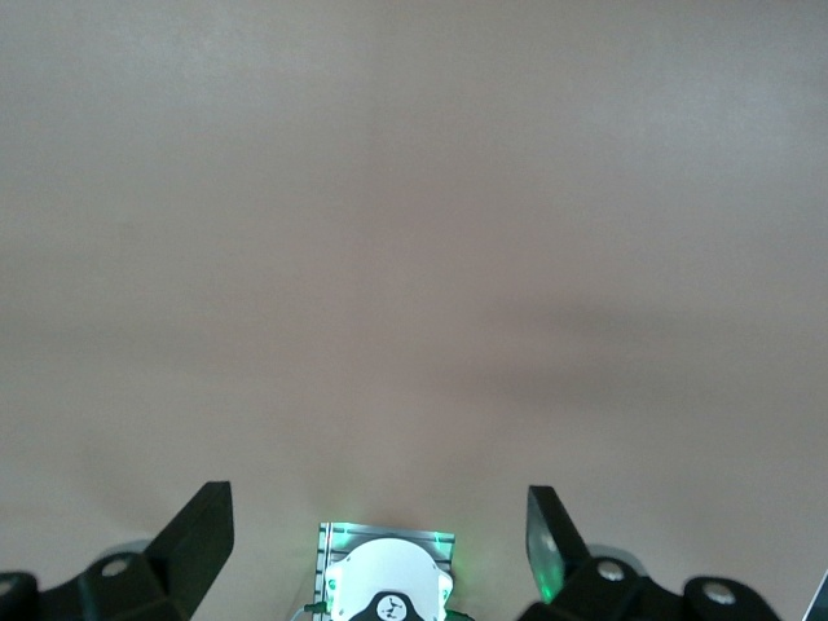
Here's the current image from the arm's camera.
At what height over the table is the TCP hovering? The tips are 456mm up.
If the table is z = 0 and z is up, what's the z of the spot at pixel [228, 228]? Its height is 0mm.
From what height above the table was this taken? It's 594mm up.
